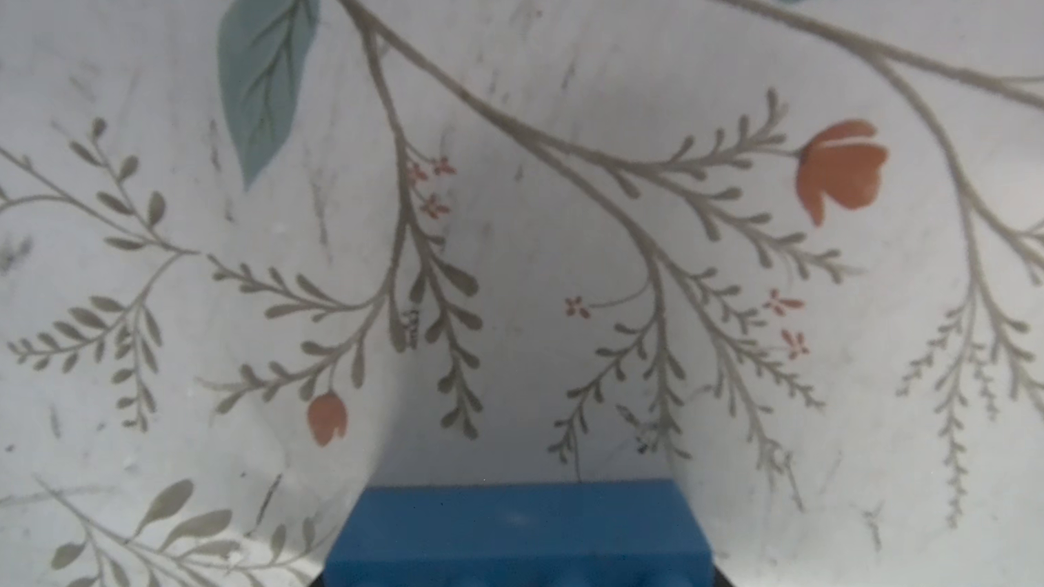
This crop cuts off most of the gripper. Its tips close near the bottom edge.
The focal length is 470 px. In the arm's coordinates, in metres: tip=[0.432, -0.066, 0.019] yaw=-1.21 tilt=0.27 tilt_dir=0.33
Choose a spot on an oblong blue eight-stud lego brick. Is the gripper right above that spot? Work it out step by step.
Oblong blue eight-stud lego brick: pixel (520, 544)
Spot straight below the gripper: (517, 575)
Gap right in the picture ≈ 0.000 m
Gap up in the picture ≈ 0.017 m
Picture right, in the arm's axes = (cos(yaw), sin(yaw)) = (cos(-1.21), sin(-1.21)) = (0.353, -0.936)
Picture up, in the arm's axes = (-sin(yaw), cos(yaw)) = (0.936, 0.353)
Move = gap right * picture right + gap up * picture up = 0.000 * (0.353, -0.936) + 0.017 * (0.936, 0.353) = (0.016, 0.006) m
New position = tip + move = (0.432, -0.066) + (0.016, 0.006) = (0.448, -0.060) m
Distance to move = sqrt(0.016^2 + 0.006^2) = 0.017 m
Lined up (within 0.02 m)? 0.017 < 0.02, so yes
